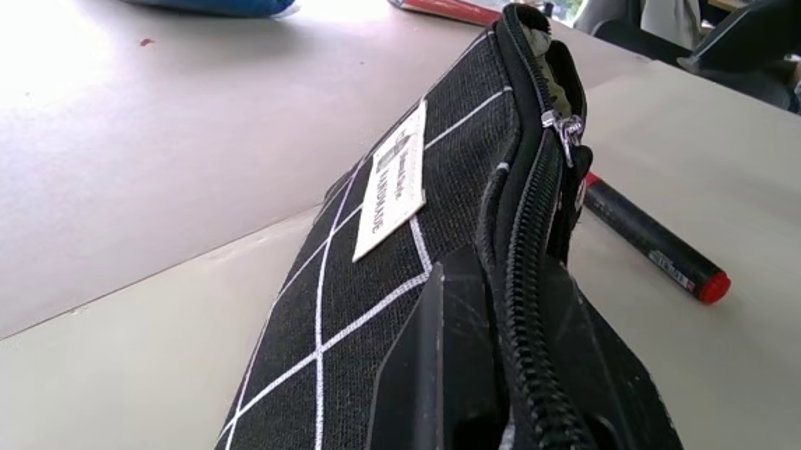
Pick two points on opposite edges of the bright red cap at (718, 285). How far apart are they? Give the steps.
Actual size ~ 1.7 cm
Edges: (702, 302), (728, 276)
Size in the image = sqrt((728 - 702)**2 + (302 - 276)**2) = 37 px
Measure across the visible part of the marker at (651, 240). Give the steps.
Actual size ~ 1.7 cm
Edges: (642, 253), (662, 226)
Size in the image = sqrt((662 - 642)**2 + (253 - 226)**2) = 34 px
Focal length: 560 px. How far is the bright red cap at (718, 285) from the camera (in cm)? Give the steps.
Distance from the camera = focal length * actual size / size in the image = 560 * 1.7 / 37 = 25.7 cm
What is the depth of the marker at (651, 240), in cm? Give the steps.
Distance from the camera = focal length * actual size / size in the image = 560 * 1.7 / 34 = 28.0 cm
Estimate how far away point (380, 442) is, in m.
0.06
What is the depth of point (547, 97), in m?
0.13
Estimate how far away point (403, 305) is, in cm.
11.3
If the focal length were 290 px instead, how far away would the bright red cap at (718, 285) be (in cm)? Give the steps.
Distance from the camera = focal length * actual size / size in the image = 290 * 1.7 / 37 = 13.3 cm
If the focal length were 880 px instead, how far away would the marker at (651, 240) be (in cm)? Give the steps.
Distance from the camera = focal length * actual size / size in the image = 880 * 1.7 / 34 = 44.0 cm
